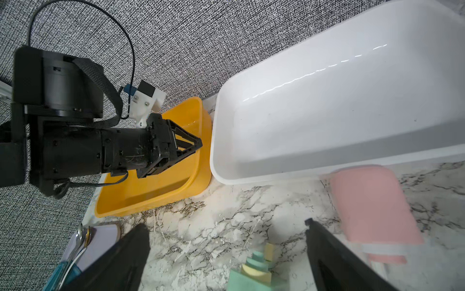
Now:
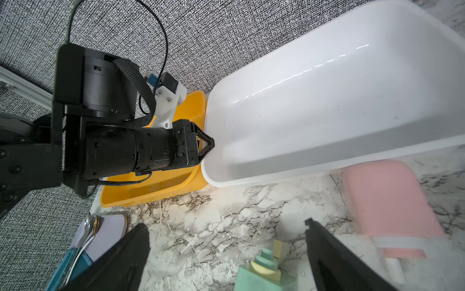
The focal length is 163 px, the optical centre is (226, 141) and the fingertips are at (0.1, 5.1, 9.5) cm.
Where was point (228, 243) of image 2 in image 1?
[222, 248]
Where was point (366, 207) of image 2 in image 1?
[352, 213]
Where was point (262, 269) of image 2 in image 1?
[252, 271]
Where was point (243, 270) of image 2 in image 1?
[234, 273]
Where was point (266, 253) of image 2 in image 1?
[257, 255]
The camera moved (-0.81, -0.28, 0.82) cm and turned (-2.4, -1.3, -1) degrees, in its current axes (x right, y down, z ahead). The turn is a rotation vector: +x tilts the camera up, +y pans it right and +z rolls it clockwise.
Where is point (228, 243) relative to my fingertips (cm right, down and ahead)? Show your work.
Match in image 1: (222, 248)
Lens distortion: small
Corrected for the turn = (222, 248) rotated by (2.4, 1.3, 1) degrees = (224, 238)
Shift in y = 238 - 243 = -5 px, too small to triangulate
Depth by eye ≈ 28.6 cm
Right of the camera ≈ 0.4 cm
Down from the camera ≈ 16.7 cm
Offset = (right, down, depth) - fingertips = (0.4, 16.7, 28.6) - (0.1, 5.1, 9.5) = (0.3, 11.6, 19.1) cm
Between the fingers? no
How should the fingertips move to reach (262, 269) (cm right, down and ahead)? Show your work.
Match in image 1: (252, 271)
Lens distortion: small
Corrected for the turn = (252, 271) rotated by (2.4, 1.3, 1) degrees = (253, 261)
Shift in x = 253 - 262 = -9 px, too small to triangulate
Depth by eye ≈ 18.0 cm
Right of the camera ≈ 4.0 cm
Down from the camera ≈ 13.2 cm
Offset = (right, down, depth) - fingertips = (4.0, 13.2, 18.0) - (0.1, 5.1, 9.5) = (3.9, 8.1, 8.5) cm
Between the fingers? no
